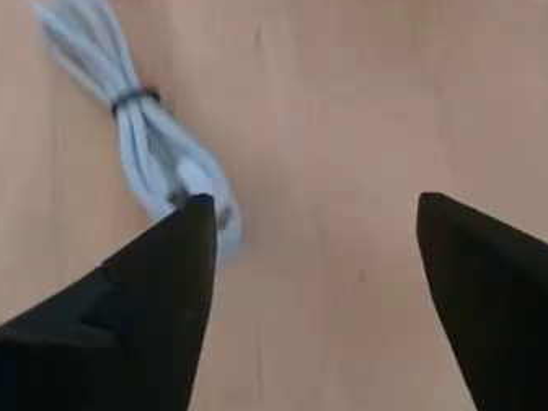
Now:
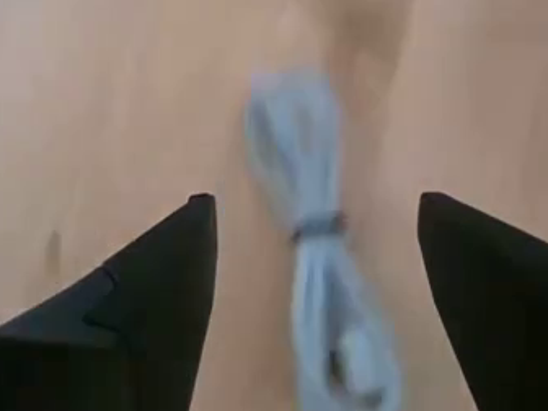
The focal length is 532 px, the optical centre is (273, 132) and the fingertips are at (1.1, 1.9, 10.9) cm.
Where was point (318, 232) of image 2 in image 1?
[128, 98]
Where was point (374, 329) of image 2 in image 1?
[200, 155]
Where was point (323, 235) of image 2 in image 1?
[132, 98]
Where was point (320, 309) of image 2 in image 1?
[146, 149]
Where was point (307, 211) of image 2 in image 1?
[117, 90]
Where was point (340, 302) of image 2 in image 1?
[165, 140]
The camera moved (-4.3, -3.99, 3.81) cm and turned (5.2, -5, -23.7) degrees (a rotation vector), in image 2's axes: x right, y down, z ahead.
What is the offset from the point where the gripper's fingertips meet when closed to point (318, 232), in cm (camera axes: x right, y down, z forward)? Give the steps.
In image 1: (128, 98)
Lens distortion: small
Without the rotation = (128, 98) rotated by (-5.2, 5, 23.7) degrees = (192, 100)
Parallax in y = 100 - 232 = -132 px
Pixels from centre = 100 - 132 = -32 px
Depth = (focal length × move down - pixels from centre × move ahead) / parallax = (532 × (-3.99) - (-32) × 3.81) / (-132) = (-2122.68 - (-121.92)) / (-132) = -2000.76 / (-132) = 15.2 cm
Right of the camera = (x - centre x) × depth / focal length = (318 - 273) × 15.2 / 532 = 1.3 cm
Down from the camera = (y - centre y) × depth / focal length = (232 - 132) × 15.2 / 532 = 2.9 cm
Offset = (right, down, depth) - fingertips = (1.3, 2.9, 15.2) - (1.1, 1.9, 10.9) = (0.2, 1.0, 4.3) cm
Between the fingers? no
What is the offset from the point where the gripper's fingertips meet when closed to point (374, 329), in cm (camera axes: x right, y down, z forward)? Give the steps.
In image 1: (200, 155)
Lens distortion: small
Without the rotation = (200, 155) rotated by (-5.2, 5, 23.7) degrees = (232, 180)
Parallax in y = 180 - 329 = -149 px
Pixels from centre = 180 - 132 = 48 px
Depth = (focal length × move down - pixels from centre × move ahead) / parallax = (532 × (-3.99) - 48 × 3.81) / (-149) = (-2122.68 - 182.88) / (-149) = -2305.56 / (-149) = 15.5 cm
Right of the camera = (x - centre x) × depth / focal length = (374 - 273) × 15.5 / 532 = 2.9 cm
Down from the camera = (y - centre y) × depth / focal length = (329 - 132) × 15.5 / 532 = 5.7 cm
Offset = (right, down, depth) - fingertips = (2.9, 5.7, 15.5) - (1.1, 1.9, 10.9) = (1.8, 3.8, 4.6) cm
Between the fingers? no
